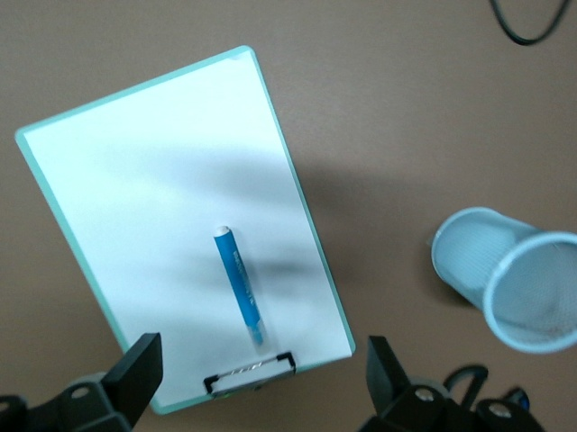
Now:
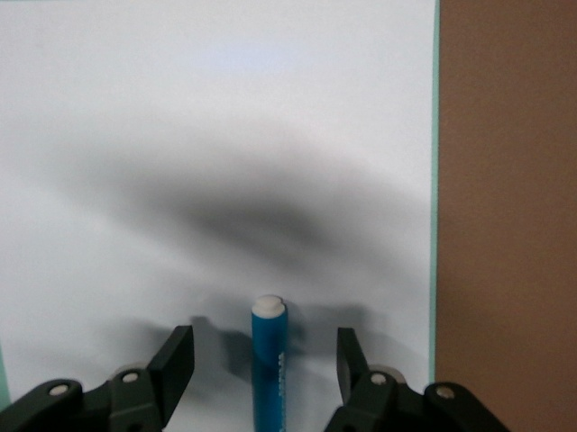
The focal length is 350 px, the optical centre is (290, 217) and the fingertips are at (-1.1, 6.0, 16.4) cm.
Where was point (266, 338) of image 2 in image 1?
[224, 246]
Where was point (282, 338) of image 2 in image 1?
[231, 244]
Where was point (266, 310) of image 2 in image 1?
[218, 232]
